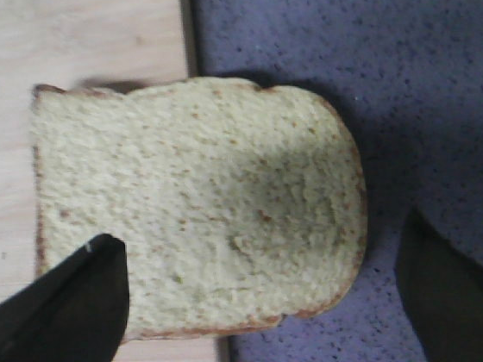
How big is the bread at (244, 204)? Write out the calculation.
Physical size ≈ 14.3 cm
Endpoints: (38, 213), (364, 200)
Size in the image = √((364 - 38)² + (213 - 200)²) = 326 px
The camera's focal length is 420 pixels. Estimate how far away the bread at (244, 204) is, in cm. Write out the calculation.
Depth = focal length × physical size / size in the image = 420 × 14.3 / 326 = 18.4 cm
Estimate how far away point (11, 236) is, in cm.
22.2
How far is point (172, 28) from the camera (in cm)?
20.6
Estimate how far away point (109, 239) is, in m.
0.11
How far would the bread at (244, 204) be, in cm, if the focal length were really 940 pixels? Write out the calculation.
Depth = focal length × physical size / size in the image = 940 × 14.3 / 326 = 41.2 cm
